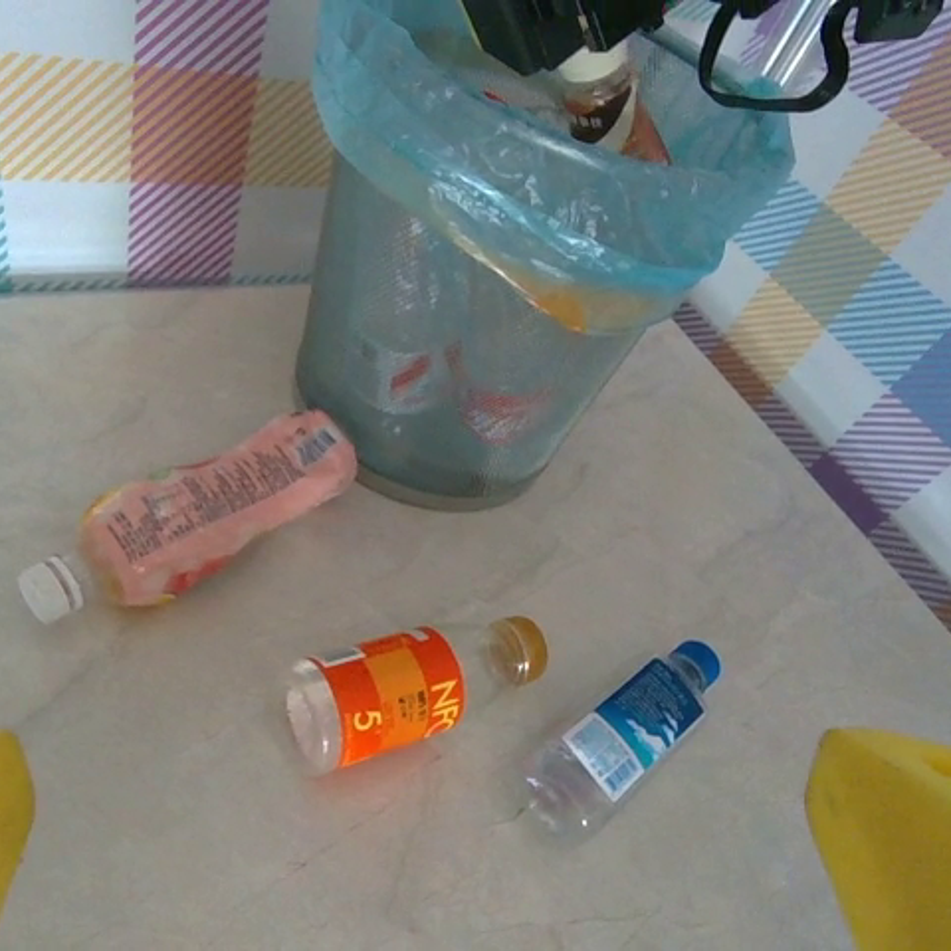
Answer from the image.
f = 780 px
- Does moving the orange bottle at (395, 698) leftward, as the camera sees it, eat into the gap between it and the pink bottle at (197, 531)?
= yes
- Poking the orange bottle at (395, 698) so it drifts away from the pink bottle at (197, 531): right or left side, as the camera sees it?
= left
